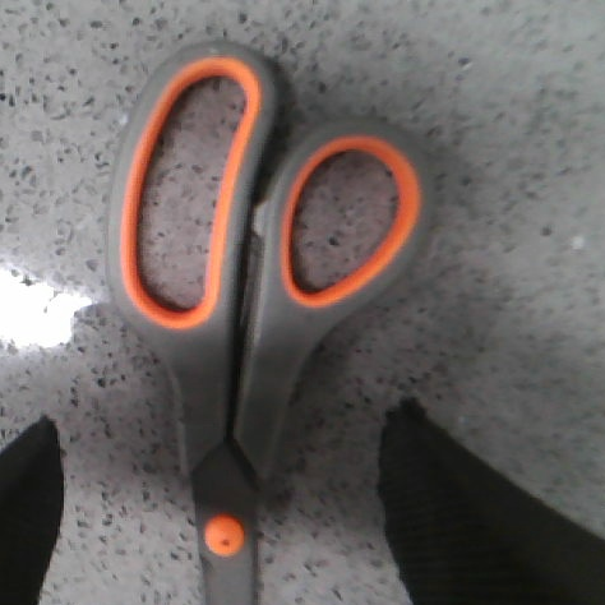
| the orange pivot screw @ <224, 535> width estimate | 10 mm |
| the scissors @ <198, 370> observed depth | 159 mm |
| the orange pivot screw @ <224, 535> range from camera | 161 mm |
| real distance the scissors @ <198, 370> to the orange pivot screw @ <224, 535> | 43 mm |
